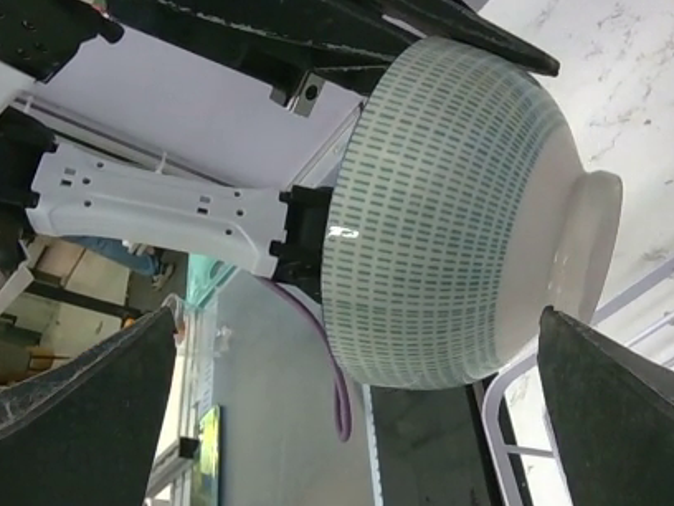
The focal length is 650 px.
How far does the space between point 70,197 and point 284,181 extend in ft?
1.555

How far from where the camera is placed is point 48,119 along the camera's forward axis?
2.614ft

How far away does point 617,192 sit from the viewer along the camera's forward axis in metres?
0.177

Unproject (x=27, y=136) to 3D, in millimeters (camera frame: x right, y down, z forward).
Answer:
(-233, -88, 492)

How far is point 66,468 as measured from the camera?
0.098 meters

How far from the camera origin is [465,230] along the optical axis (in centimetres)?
15.6

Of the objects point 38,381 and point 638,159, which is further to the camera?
point 638,159

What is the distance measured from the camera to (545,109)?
0.176 m

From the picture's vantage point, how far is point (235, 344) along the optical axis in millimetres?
930

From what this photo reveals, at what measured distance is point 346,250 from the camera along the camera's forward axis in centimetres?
16.0

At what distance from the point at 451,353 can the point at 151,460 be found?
0.263 ft

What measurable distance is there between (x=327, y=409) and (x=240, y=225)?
0.251 meters

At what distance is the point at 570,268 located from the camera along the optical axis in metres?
0.173

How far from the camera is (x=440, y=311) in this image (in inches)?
6.42

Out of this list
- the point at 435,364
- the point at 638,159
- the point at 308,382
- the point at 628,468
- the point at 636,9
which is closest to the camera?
the point at 628,468

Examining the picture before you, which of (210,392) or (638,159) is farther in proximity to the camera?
(210,392)

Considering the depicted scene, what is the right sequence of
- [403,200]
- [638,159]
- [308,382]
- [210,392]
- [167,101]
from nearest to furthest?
[403,200], [638,159], [308,382], [167,101], [210,392]

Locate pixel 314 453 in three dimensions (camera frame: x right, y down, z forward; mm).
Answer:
(-22, 205, 669)

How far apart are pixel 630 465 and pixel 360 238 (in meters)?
0.081

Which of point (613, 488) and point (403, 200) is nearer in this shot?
point (613, 488)

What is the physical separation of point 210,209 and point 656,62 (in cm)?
35.5

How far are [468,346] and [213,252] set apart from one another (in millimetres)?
382

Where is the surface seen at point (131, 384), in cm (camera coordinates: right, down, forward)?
(-3.9, 2.5, 12.4)
